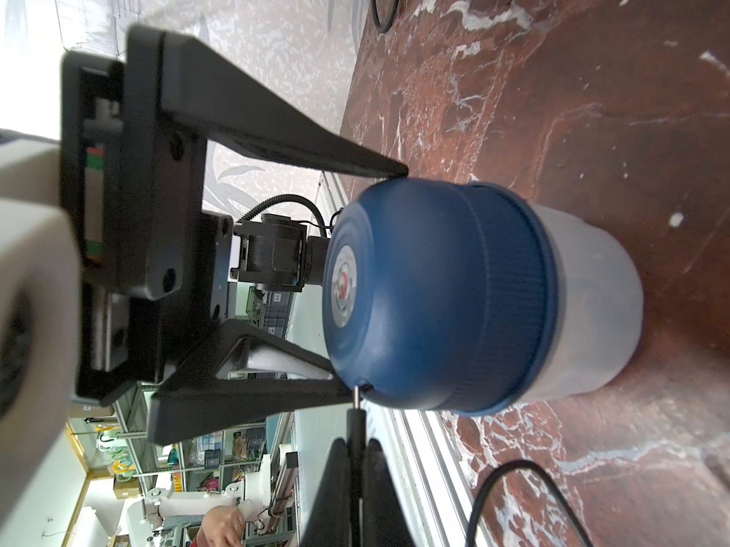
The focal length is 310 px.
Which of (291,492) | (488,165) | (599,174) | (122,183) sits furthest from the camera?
(291,492)

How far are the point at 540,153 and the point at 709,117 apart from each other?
0.222ft

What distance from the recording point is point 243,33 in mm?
510

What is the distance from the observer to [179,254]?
104 mm

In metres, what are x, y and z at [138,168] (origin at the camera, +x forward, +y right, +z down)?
(0.082, -0.062, -0.027)

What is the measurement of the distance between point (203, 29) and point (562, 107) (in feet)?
1.88

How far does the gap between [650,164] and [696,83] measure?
0.090 ft

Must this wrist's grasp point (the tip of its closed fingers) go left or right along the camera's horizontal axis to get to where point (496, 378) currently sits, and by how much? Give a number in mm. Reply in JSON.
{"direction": "right", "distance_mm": 45}

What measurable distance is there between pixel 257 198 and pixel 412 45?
1.542 ft

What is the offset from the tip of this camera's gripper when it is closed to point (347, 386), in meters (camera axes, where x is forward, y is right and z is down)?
(0.020, -0.004, -0.012)

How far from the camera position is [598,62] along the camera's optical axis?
15.2 cm

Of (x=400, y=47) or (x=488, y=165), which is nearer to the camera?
(x=488, y=165)

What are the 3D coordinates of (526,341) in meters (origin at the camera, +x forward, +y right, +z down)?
(0.100, 0.051, 0.020)

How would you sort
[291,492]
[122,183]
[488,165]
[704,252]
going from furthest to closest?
[291,492], [488,165], [704,252], [122,183]

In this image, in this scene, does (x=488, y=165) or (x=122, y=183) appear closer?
(x=122, y=183)

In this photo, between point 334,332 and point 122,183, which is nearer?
point 122,183

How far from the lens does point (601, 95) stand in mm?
149

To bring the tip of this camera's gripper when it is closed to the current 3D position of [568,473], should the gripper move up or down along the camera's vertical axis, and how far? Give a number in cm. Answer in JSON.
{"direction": "down", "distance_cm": 3.7}

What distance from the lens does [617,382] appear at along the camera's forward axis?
13.3cm

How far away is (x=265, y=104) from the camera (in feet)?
0.29

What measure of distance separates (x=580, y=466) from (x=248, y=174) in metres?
0.68

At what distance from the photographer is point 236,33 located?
50.8 centimetres

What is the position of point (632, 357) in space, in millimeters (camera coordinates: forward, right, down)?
(129, 108, 32)

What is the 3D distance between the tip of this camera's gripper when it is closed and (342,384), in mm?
31

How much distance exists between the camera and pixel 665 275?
0.12 meters

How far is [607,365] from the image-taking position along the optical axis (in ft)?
0.41

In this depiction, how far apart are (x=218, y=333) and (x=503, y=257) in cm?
12.3
